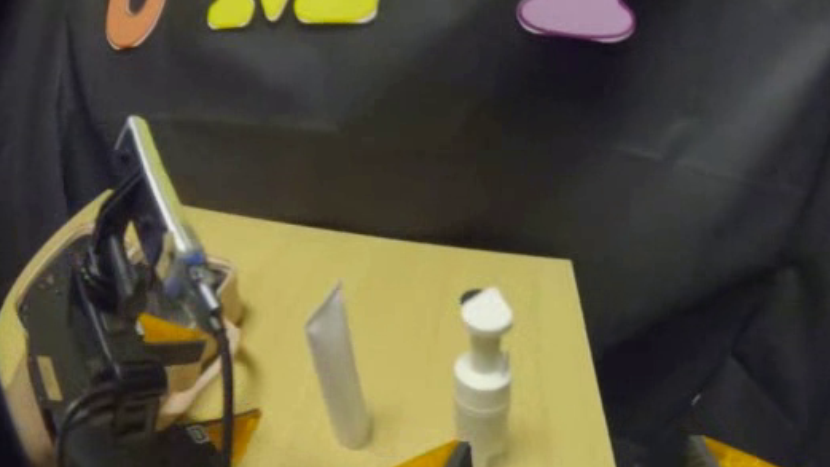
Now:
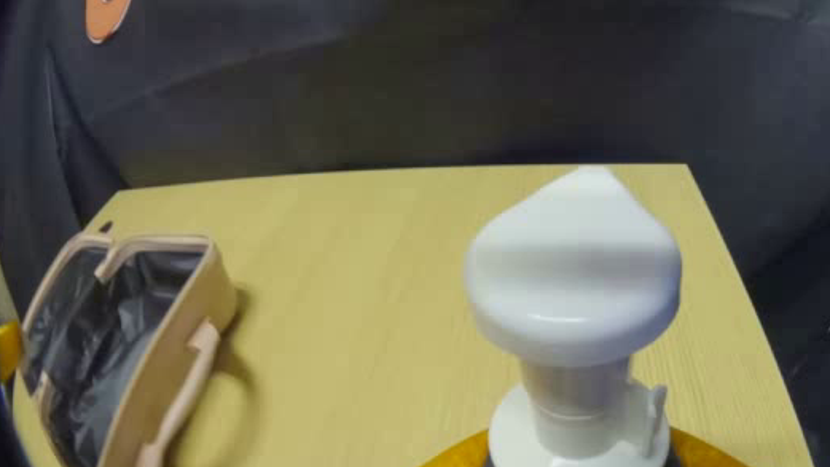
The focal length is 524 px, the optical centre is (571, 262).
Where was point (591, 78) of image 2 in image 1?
[507, 192]
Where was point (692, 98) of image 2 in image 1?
[582, 213]
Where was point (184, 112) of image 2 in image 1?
[189, 161]
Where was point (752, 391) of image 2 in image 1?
[573, 424]
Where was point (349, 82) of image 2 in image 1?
[327, 167]
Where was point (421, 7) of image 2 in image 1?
[390, 120]
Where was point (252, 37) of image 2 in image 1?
[257, 116]
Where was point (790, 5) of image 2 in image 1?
[670, 147]
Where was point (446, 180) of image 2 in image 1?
[388, 256]
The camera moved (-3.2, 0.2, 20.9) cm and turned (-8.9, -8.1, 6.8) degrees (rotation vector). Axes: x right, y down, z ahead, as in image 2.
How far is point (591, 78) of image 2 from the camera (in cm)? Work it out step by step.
In image 1: (507, 192)
Lens distortion: too large to triangulate
Depth ≈ 59.6 cm
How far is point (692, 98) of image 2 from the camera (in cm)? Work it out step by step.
In image 1: (582, 213)
Lens distortion: too large to triangulate
Depth ≈ 61.4 cm
